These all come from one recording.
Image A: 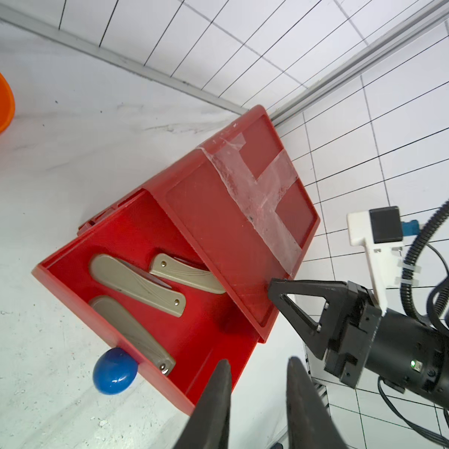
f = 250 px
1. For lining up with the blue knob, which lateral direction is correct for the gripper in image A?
left
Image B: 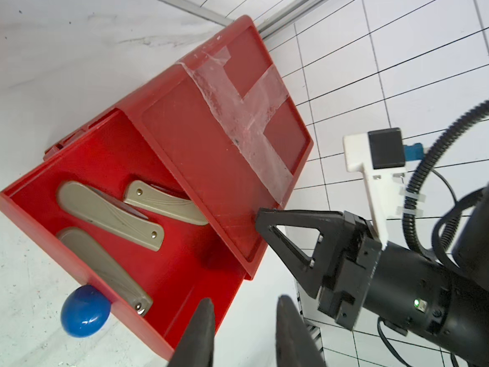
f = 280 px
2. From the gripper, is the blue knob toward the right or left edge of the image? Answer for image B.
left
